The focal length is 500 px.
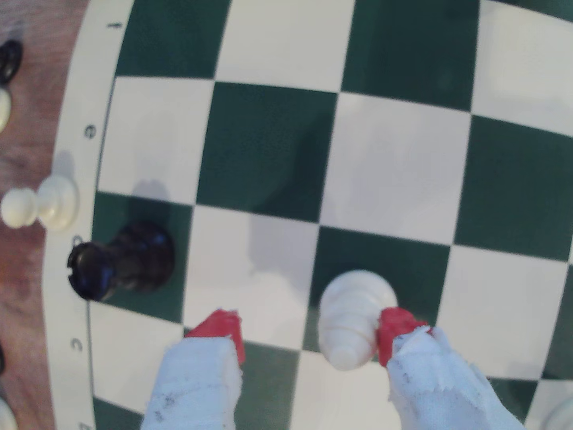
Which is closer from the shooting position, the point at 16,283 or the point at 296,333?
the point at 296,333

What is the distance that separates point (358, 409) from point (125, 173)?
10.1 cm

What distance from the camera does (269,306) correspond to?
0.457ft

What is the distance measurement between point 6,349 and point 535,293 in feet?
0.652

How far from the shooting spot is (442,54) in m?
0.126

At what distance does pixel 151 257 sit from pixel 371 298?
61mm

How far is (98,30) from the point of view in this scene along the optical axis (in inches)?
5.73

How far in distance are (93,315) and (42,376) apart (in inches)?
1.77

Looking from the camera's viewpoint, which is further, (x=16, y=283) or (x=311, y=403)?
(x=16, y=283)

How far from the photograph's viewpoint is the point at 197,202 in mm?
141

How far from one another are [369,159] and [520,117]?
0.045 m

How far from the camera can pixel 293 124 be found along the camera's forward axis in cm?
13.5

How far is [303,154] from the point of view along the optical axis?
13.5cm

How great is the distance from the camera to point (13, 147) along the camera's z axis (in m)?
0.156

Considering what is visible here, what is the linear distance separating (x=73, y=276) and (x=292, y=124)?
73mm

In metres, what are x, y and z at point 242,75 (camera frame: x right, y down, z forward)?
(-0.013, -0.040, 0.137)

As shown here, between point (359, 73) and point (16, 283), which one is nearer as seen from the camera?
point (359, 73)

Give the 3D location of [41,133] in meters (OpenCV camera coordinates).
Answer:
(-0.090, -0.030, 0.153)

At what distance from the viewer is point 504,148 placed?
124 millimetres

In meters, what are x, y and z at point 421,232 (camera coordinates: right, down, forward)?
(0.037, 0.005, 0.130)

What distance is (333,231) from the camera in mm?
135
